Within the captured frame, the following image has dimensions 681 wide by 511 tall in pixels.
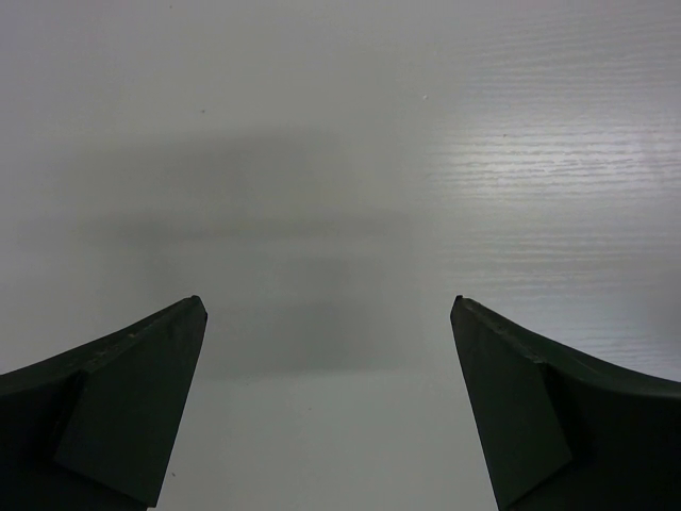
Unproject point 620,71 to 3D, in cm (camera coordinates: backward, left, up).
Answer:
(-20.0, -13.4, 8.9)

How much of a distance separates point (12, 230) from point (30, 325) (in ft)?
0.197

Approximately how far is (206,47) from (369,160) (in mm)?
103

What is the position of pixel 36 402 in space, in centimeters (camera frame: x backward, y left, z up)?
(-7.0, 5.2, -2.5)

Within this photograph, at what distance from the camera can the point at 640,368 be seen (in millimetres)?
227

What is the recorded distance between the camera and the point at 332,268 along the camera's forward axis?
23.3 cm

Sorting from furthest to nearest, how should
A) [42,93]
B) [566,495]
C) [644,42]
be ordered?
[42,93] > [644,42] > [566,495]

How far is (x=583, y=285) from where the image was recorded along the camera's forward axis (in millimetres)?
221

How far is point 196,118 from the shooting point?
22.4cm

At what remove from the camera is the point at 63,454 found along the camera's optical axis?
7.7cm

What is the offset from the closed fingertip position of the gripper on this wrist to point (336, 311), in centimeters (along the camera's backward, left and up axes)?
(-8.8, -0.2, -1.3)

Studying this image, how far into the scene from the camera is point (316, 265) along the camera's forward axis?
23.3 cm

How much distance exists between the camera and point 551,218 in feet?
0.708

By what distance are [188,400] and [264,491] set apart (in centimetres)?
7.7

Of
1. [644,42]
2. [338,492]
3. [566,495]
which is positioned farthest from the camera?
[338,492]

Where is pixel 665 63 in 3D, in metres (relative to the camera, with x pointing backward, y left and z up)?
(-0.197, -0.153, 0.092)

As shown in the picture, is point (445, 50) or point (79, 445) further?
point (445, 50)

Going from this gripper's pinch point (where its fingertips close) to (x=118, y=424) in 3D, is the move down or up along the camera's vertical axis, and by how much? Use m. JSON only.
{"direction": "down", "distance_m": 0.020}

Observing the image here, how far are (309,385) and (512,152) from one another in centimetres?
17.2

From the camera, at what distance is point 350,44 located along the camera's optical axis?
0.209m

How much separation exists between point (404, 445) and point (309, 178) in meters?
0.167

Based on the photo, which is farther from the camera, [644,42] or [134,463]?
[644,42]

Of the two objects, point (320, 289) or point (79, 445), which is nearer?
point (79, 445)

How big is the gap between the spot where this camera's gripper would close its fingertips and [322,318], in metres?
0.092

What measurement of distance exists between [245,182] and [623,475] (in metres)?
0.205

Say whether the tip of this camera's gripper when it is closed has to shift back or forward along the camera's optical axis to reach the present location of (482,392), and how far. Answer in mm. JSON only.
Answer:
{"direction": "back", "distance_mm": 30}

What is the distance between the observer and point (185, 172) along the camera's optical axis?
0.230 m
